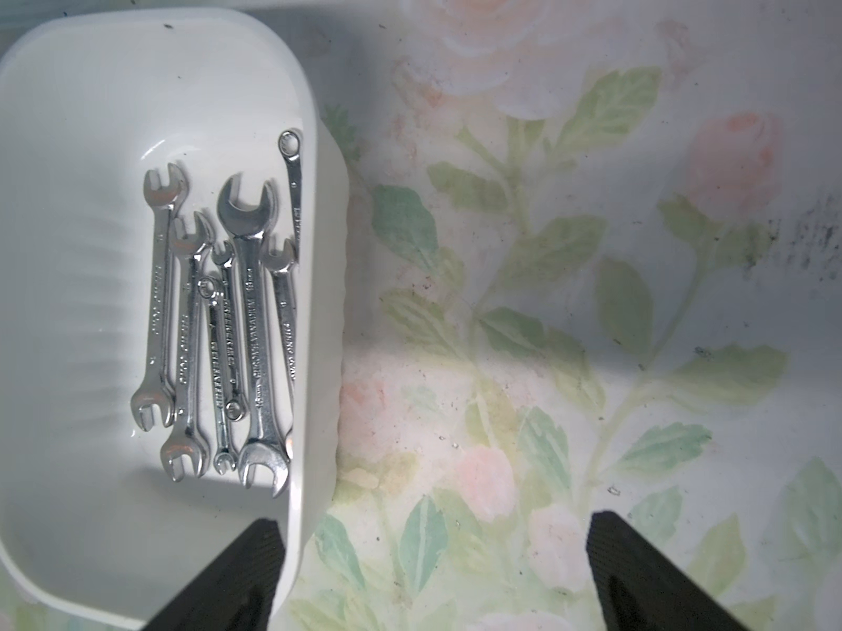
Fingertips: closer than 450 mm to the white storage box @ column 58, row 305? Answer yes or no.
yes
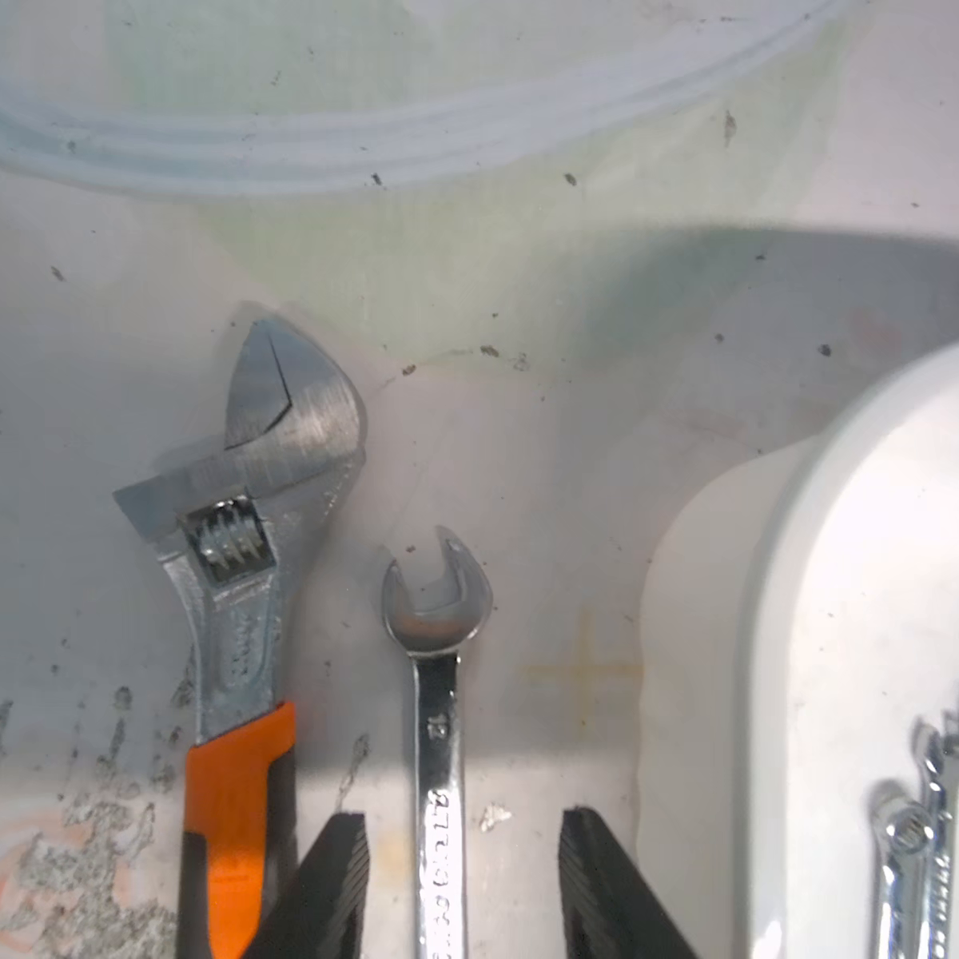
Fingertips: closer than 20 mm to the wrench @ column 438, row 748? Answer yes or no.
no
